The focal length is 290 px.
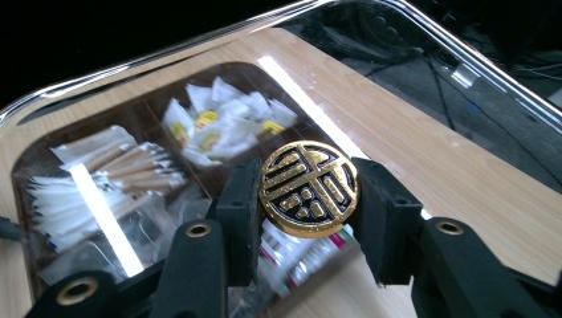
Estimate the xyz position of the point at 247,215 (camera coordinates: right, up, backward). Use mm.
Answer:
(-8, -14, -69)

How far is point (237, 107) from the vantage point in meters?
0.305

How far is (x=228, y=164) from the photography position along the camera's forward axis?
26.2 cm

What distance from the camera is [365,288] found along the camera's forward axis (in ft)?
0.787

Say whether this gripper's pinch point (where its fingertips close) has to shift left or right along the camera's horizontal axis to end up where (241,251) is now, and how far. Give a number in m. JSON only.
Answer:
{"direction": "left", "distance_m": 0.018}

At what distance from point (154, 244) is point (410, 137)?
0.298 metres

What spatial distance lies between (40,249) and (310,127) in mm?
244

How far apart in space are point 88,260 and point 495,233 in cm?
34.4

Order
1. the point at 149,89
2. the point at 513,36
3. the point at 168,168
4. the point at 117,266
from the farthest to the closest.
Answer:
1. the point at 513,36
2. the point at 149,89
3. the point at 168,168
4. the point at 117,266

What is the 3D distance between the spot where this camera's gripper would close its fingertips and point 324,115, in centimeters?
27.3

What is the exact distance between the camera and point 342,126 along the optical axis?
0.360 meters

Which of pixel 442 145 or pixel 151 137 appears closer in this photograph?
pixel 151 137

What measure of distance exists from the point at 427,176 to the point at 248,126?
19.9 cm

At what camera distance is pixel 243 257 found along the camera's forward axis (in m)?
0.071

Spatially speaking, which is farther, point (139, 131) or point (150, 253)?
point (139, 131)

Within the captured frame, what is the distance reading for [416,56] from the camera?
1.635m

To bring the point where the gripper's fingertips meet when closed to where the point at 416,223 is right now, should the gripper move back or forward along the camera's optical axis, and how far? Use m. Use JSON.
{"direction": "back", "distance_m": 0.043}

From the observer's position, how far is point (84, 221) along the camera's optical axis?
225mm

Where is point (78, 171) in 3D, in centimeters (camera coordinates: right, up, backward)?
(-19.1, -1.2, -27.2)

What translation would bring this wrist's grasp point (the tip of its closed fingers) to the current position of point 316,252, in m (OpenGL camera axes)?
(0.017, -0.062, -0.099)

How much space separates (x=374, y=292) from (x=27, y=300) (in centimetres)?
28.9

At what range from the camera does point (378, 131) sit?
0.354 metres

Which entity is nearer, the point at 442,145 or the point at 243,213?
the point at 243,213

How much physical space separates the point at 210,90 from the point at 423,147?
0.259 m

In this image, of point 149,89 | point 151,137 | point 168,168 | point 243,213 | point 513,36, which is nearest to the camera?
point 243,213

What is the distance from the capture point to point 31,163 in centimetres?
25.6

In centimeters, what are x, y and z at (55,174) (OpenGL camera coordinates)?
(-21.1, -1.4, -26.7)
